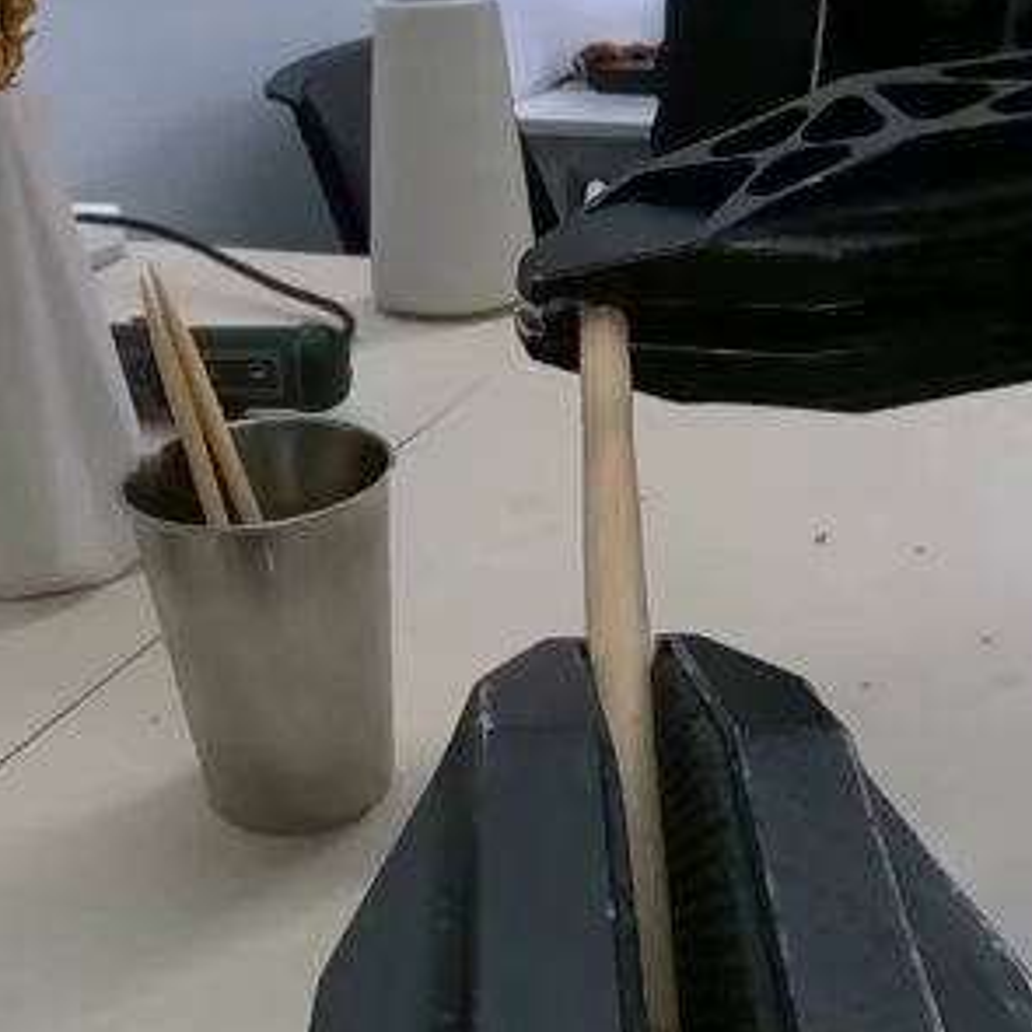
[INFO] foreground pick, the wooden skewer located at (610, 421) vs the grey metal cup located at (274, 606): wooden skewer
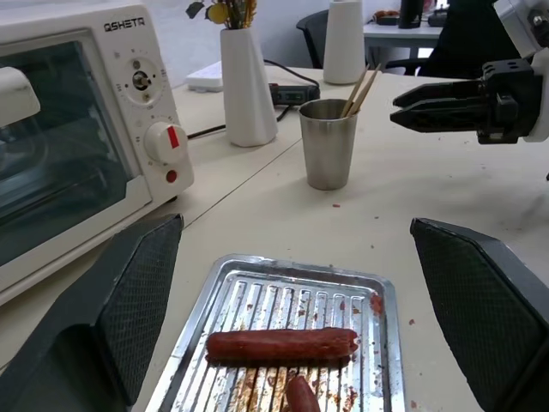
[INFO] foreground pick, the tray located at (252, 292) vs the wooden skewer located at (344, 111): tray
